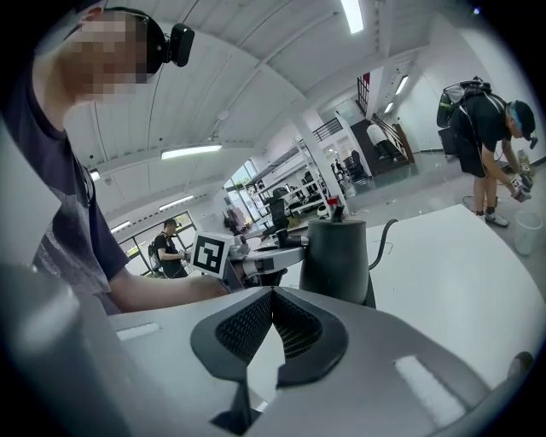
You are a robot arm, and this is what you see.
Point (251, 273) has a depth from the camera of 0.20 m.
The distance between the lens and point (194, 201) is 4.58 m.
Of point (346, 143) and point (389, 213), the camera is farther from point (346, 143).
The Euclidean distance from point (194, 201) to point (285, 114) measures 4.29 m.
Measured from the camera, point (295, 142) is 2.28 m away.
